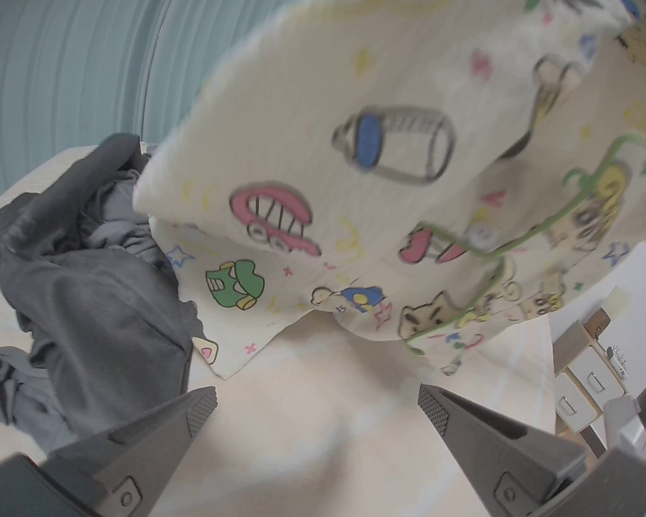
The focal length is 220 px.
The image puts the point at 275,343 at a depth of 17.3 cm.
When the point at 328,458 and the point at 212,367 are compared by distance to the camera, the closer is the point at 328,458.
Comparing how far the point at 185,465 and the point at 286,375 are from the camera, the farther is the point at 286,375.
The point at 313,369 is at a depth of 16.3 cm.
